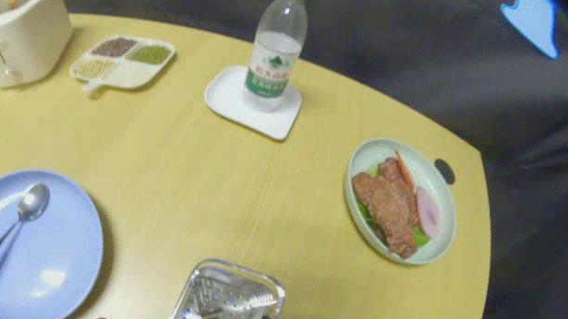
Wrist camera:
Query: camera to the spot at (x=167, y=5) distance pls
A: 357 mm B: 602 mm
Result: B: 602 mm
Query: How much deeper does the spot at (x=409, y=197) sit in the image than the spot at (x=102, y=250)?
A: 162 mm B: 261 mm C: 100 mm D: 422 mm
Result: A: 162 mm
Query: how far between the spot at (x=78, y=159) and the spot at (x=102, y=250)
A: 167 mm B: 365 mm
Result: A: 167 mm
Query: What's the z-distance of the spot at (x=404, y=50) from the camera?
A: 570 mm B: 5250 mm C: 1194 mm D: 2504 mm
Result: A: 570 mm
